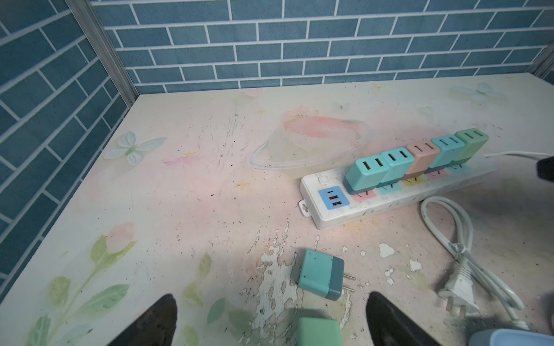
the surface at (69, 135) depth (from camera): 402 mm
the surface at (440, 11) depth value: 483 mm
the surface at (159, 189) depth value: 344 mm
